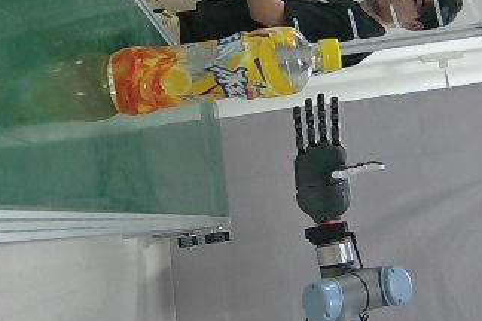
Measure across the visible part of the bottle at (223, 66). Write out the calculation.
Real span ≈ 5.7 cm
Endpoints: (220, 38), (228, 97)
Span in the image = √((228 − 220)² + (97 − 38)²) = 60 px
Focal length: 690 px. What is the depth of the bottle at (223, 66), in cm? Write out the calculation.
Distance from the camera = focal length × real span / span in the image = 690 × 5.7 / 60 = 65.5 cm
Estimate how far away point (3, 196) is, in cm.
37.6
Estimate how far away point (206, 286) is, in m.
1.747
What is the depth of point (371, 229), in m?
1.718
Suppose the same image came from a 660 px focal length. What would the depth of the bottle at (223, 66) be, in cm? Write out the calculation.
Distance from the camera = focal length × real span / span in the image = 660 × 5.7 / 60 = 62.7 cm
